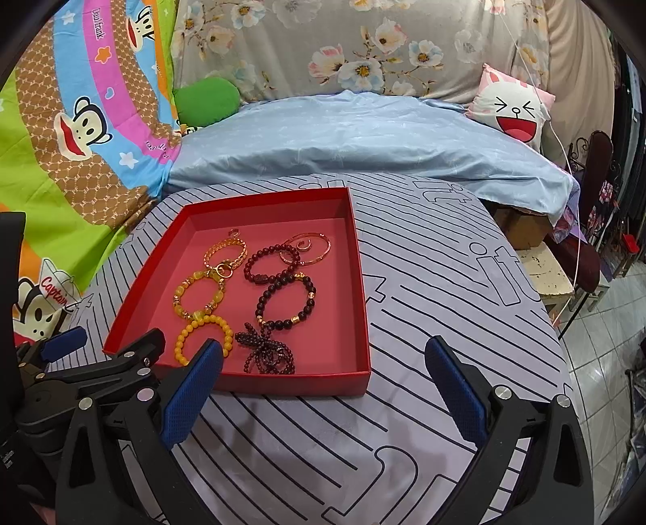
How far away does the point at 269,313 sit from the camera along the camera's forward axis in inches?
9.44

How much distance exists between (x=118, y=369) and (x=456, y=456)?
223 millimetres

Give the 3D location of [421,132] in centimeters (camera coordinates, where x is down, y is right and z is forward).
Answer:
(-38.9, 27.1, 58.1)

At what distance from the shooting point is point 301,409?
176mm

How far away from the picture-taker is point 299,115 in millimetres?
772

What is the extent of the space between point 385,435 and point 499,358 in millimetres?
125

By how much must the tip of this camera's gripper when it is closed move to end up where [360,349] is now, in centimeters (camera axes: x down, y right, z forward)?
(2.6, 2.8, 6.5)

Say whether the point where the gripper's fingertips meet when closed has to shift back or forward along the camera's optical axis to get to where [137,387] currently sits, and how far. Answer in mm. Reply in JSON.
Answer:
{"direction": "back", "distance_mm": 53}

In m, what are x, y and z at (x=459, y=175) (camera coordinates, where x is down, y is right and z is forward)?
(-0.223, 0.311, 0.486)

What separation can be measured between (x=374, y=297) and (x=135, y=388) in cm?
21.6

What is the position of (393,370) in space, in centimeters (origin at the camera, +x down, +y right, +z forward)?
(8.1, 5.7, 19.1)

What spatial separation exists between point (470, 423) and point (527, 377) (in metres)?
0.179

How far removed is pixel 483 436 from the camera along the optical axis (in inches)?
1.97

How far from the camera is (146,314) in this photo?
0.233 m

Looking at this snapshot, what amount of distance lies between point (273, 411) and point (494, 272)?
0.912 ft

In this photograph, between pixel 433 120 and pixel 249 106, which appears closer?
pixel 433 120

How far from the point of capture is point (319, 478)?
0.441ft

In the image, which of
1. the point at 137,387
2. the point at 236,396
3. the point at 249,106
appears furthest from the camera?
the point at 249,106

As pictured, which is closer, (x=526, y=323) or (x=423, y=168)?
(x=526, y=323)

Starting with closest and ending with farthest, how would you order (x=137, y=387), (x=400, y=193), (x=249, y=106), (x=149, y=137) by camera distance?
(x=137, y=387) < (x=400, y=193) < (x=149, y=137) < (x=249, y=106)

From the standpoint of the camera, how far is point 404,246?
0.964 ft

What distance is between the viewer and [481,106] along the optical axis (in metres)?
0.751

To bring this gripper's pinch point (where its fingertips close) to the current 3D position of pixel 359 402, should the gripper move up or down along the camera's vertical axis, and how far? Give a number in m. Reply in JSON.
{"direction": "down", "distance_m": 0.066}

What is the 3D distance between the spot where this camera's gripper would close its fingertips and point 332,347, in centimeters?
8.6

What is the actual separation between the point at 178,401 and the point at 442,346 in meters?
0.100

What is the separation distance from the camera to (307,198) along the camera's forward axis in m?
0.320
